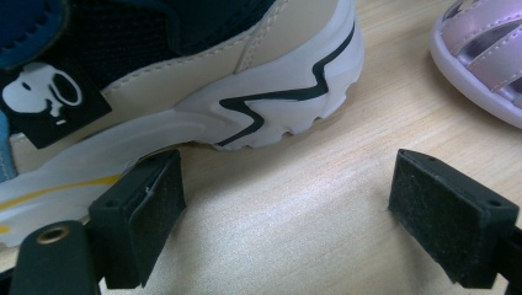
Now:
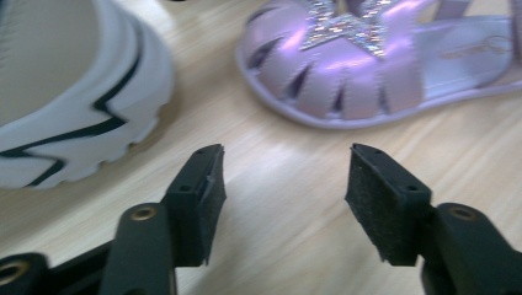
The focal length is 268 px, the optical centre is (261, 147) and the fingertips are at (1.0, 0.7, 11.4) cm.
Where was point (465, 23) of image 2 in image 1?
out of view
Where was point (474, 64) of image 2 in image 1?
out of view
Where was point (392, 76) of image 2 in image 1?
out of view
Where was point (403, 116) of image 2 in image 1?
out of view
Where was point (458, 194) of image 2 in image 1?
out of view
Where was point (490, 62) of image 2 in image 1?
out of view
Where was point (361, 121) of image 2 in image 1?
out of view
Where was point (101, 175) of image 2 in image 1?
[280, 146]
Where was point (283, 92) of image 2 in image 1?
[508, 86]
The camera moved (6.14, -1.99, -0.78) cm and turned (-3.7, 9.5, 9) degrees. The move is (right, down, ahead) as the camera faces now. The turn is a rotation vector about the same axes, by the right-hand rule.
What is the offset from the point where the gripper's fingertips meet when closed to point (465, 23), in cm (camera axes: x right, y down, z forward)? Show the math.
In image 1: out of view, so can't triangulate
Depth ≈ 14.1 cm
Right of the camera ≈ 10.9 cm
Down from the camera ≈ -6.6 cm
Offset = (right, down, depth) - fingertips = (10.9, -6.6, 14.1) - (1.0, 0.7, 11.4) = (9.9, -7.3, 2.7) cm
Between the fingers? no
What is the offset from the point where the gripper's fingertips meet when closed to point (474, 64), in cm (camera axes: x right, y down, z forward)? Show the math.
In image 1: out of view, so can't triangulate
Depth ≈ 14.0 cm
Right of the camera ≈ 11.3 cm
Down from the camera ≈ -4.4 cm
Offset = (right, down, depth) - fingertips = (11.3, -4.4, 14.0) - (1.0, 0.7, 11.4) = (10.3, -5.1, 2.6) cm
Between the fingers? no
